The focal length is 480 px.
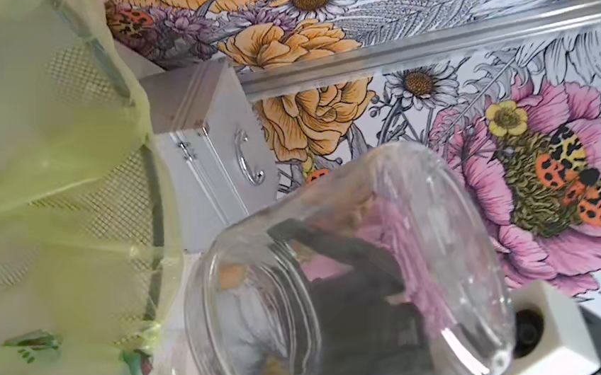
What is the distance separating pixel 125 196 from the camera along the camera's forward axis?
31.4cm

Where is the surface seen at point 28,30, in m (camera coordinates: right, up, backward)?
(-0.147, 0.079, -0.246)

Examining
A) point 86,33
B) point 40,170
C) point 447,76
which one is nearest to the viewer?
point 86,33

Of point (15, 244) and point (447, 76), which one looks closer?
point (15, 244)

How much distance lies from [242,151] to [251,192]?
6.5 centimetres

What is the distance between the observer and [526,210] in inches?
31.68

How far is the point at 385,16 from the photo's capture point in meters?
0.78

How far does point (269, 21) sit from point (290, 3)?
0.06m

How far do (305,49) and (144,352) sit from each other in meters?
0.67

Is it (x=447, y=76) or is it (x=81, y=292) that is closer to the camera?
(x=81, y=292)

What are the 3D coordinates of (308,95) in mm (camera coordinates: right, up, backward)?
(10, 167, -930)

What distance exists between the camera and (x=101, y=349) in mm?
269

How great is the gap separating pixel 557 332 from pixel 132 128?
25.1 centimetres

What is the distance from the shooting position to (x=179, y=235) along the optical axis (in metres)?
0.32

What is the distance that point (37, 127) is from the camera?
29.4cm

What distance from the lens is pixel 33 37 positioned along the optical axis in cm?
25.2

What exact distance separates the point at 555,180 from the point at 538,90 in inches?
5.58

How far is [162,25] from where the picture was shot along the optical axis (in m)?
0.72

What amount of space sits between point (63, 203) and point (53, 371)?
10.8 cm

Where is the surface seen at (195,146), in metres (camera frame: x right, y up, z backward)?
(-0.146, 0.053, -0.641)

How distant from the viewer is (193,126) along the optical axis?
62.8cm

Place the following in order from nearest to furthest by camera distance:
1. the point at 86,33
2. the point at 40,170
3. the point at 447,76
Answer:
the point at 86,33, the point at 40,170, the point at 447,76
